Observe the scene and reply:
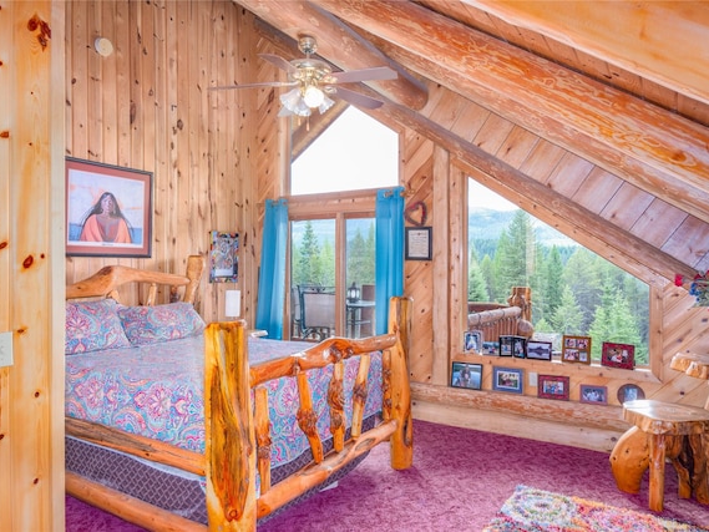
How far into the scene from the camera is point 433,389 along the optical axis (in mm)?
4698

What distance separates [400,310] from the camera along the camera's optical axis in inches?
141

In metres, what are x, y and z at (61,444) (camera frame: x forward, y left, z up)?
(1.85, 1.06, -0.65)

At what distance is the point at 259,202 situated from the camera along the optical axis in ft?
19.7

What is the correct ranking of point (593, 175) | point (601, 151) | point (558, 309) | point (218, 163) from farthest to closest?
point (218, 163) > point (558, 309) > point (593, 175) > point (601, 151)

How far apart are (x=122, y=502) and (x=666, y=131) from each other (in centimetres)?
289

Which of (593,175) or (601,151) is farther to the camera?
(593,175)

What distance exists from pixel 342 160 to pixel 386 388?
2.83 metres

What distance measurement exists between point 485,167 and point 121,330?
320 centimetres

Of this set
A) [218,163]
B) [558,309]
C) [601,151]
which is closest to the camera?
[601,151]

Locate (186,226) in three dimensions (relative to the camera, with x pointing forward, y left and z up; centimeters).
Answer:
(511, 169, 40)

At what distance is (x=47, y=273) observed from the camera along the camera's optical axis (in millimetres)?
1792

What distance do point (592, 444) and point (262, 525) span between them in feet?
8.71

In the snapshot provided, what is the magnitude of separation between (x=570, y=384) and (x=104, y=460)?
339 cm

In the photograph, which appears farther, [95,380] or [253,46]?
[253,46]

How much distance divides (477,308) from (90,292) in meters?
3.30

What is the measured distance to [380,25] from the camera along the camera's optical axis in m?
2.66

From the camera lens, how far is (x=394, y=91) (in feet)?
12.9

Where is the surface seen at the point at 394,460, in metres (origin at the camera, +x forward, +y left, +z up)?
(3.47, -0.27, -1.32)

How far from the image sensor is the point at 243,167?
19.1 ft

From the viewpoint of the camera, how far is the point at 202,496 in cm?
231

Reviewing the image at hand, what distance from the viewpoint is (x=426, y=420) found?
4713 millimetres

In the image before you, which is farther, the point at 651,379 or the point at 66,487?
the point at 651,379
